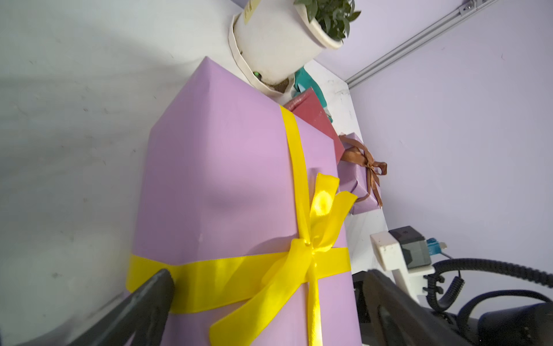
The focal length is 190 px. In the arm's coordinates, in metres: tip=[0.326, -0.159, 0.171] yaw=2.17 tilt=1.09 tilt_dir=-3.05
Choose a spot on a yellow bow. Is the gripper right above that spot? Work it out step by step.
Yellow bow: pixel (263, 279)
Spot straight below the gripper: (253, 278)
Gap right in the picture ≈ 0.007 m
Gap up in the picture ≈ -0.001 m
Picture right, in the arm's axes = (cos(yaw), sin(yaw)) = (cos(2.17), sin(2.17)) = (-0.564, 0.826)
Picture up, in the arm's axes = (-sin(yaw), cos(yaw)) = (-0.826, -0.564)
Move = gap right × picture right + gap up × picture up = 0.007 × (-0.564, 0.826) + (-0.001) × (-0.826, -0.564) = (-0.003, 0.006) m
Target = tip + move = (0.326, -0.159) + (-0.003, 0.006) = (0.323, -0.153) m
Distance to move = √((-0.003)² + 0.006²) = 0.007 m
Lined up (within 0.02 m)? 0.007 < 0.02, so yes
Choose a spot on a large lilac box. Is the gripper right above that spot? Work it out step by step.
Large lilac box: pixel (216, 209)
Spot straight below the gripper: (253, 278)
Gap right in the picture ≈ -0.026 m
Gap up in the picture ≈ 0.031 m
Picture right, in the arm's axes = (cos(yaw), sin(yaw)) = (cos(2.17), sin(2.17)) = (-0.564, 0.826)
Picture up, in the arm's axes = (-sin(yaw), cos(yaw)) = (-0.826, -0.564)
Move = gap right × picture right + gap up × picture up = -0.026 × (-0.564, 0.826) + 0.031 × (-0.826, -0.564) = (-0.011, -0.039) m
Target = tip + move = (0.326, -0.159) + (-0.011, -0.039) = (0.315, -0.198) m
Distance to move = √((-0.011)² + (-0.039)²) = 0.041 m
Lined up (within 0.02 m)? 0.041 ≥ 0.02, so no
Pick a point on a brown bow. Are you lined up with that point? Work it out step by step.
Brown bow: pixel (354, 156)
Spot straight below the gripper: (253, 278)
Gap right in the picture ≈ 0.303 m
Gap up in the picture ≈ 0.200 m
Picture right, in the arm's axes = (cos(yaw), sin(yaw)) = (cos(2.17), sin(2.17)) = (-0.564, 0.826)
Picture up, in the arm's axes = (-sin(yaw), cos(yaw)) = (-0.826, -0.564)
Move = gap right × picture right + gap up × picture up = 0.303 × (-0.564, 0.826) + 0.200 × (-0.826, -0.564) = (-0.336, 0.137) m
Target = tip + move = (0.326, -0.159) + (-0.336, 0.137) = (-0.010, -0.022) m
Distance to move = √((-0.336)² + 0.137²) = 0.363 m
Lined up (within 0.02 m)? 0.363 ≥ 0.02, so no
